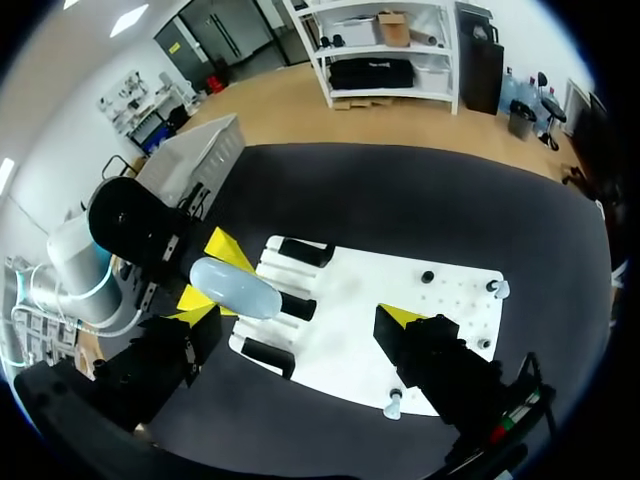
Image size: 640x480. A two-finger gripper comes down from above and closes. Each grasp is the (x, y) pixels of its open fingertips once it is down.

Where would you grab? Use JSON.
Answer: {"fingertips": [[246, 335], [309, 380]]}

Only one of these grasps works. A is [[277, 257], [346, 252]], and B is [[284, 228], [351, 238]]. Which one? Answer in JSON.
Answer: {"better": "A", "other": "misses"}

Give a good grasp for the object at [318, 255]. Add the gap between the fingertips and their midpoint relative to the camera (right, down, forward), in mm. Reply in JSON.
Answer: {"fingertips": [[276, 250], [347, 260]], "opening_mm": 88, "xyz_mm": [4, 24, 241]}

